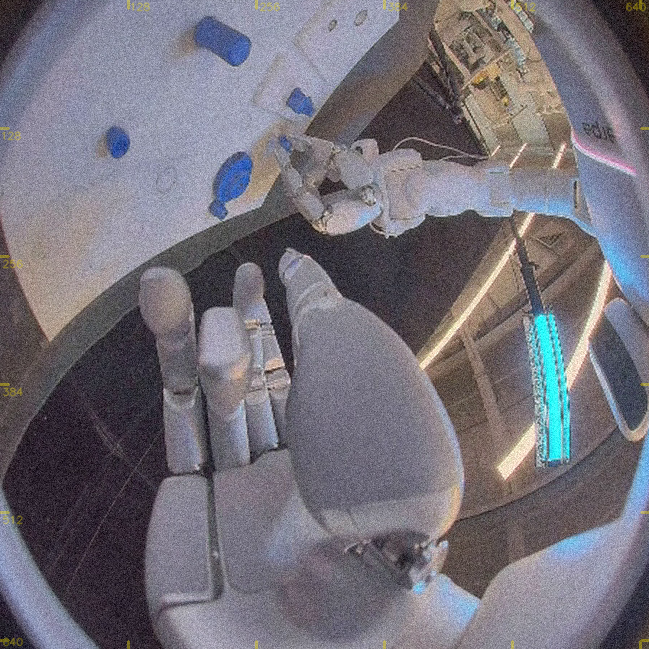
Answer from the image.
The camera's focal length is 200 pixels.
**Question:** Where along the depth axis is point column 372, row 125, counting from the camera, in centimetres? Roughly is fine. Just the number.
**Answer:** 55

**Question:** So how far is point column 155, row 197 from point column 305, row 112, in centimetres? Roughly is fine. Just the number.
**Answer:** 21

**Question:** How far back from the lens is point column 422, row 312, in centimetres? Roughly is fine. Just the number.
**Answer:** 115

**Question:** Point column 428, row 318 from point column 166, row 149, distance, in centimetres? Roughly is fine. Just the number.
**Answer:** 135

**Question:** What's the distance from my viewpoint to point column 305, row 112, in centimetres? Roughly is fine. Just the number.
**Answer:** 21

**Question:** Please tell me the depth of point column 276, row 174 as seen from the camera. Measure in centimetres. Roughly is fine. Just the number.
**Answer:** 34

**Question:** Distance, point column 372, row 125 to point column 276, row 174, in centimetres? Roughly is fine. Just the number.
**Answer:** 48

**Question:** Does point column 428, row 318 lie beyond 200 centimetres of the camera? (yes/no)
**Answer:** No.

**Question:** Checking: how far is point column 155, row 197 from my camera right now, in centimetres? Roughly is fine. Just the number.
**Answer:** 13

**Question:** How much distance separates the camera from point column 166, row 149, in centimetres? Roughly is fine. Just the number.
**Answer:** 10

